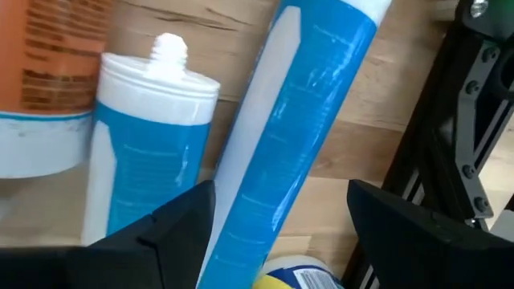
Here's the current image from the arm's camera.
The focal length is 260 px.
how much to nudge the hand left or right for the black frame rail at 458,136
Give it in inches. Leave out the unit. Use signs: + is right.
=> +4.4
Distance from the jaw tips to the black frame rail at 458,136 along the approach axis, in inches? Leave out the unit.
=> 2.3
